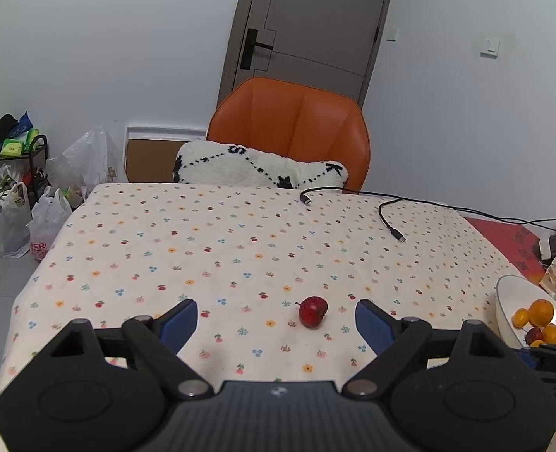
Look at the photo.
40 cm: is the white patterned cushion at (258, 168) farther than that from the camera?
yep
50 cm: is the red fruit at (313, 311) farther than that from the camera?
nope
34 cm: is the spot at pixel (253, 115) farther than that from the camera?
yep
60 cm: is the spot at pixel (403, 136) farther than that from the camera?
yep
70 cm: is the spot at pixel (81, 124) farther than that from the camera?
yep
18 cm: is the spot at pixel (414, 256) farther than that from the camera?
yep
